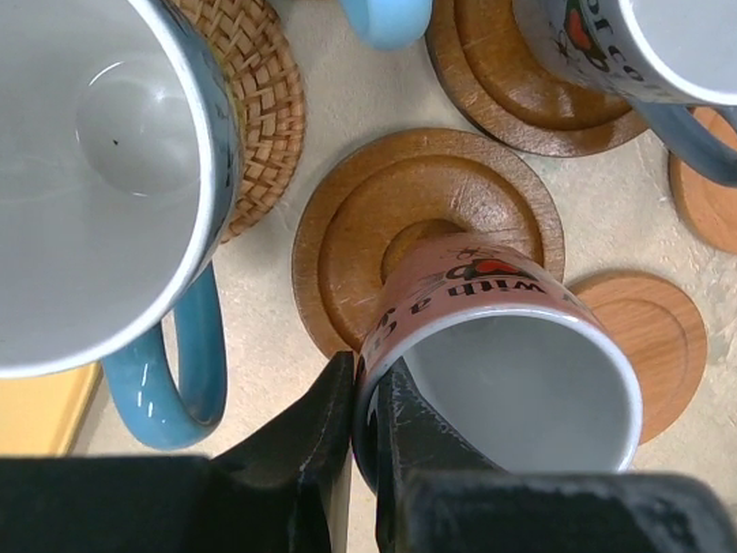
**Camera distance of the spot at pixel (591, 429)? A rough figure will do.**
That's 13 cm.

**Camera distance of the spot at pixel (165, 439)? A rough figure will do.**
That's 13 cm.

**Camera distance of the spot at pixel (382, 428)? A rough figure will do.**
That's 9 cm.

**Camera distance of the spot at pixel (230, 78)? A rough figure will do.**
That's 19 cm.

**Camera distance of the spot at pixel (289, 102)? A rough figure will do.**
That's 19 cm.

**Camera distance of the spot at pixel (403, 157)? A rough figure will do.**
That's 19 cm.

